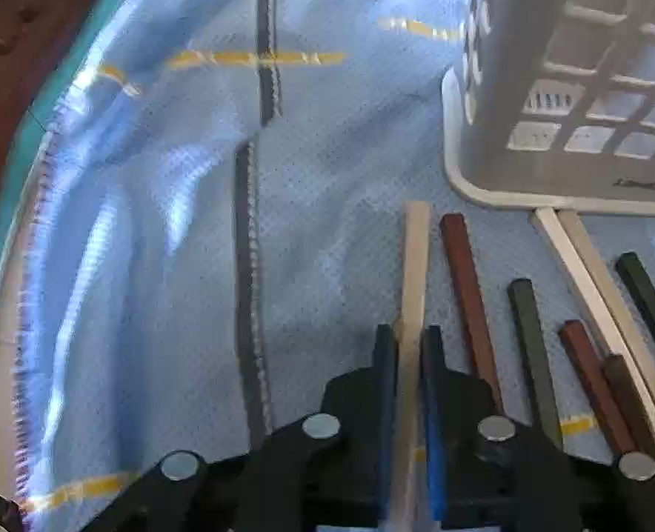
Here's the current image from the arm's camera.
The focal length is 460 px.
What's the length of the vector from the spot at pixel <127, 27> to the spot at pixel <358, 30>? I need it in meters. 0.09 m
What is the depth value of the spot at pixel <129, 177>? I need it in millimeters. 143 mm
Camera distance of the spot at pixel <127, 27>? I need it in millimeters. 141 mm
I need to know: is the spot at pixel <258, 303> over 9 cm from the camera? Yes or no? Yes
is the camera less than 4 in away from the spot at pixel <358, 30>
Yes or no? No
